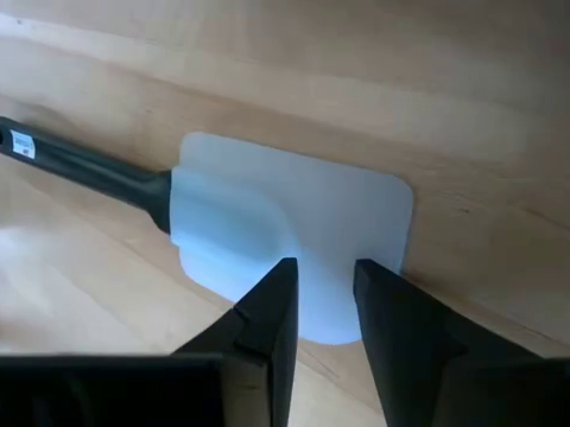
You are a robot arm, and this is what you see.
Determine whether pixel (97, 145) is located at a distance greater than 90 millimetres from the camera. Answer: yes
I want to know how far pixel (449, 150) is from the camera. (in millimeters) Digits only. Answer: 74
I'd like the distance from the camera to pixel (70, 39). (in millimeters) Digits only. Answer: 142
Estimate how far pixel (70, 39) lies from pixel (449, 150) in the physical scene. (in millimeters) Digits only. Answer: 139
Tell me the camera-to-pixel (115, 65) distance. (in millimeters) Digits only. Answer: 130
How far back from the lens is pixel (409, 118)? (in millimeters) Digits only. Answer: 77
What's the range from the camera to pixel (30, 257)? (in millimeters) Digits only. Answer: 209
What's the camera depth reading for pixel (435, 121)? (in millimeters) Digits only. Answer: 74
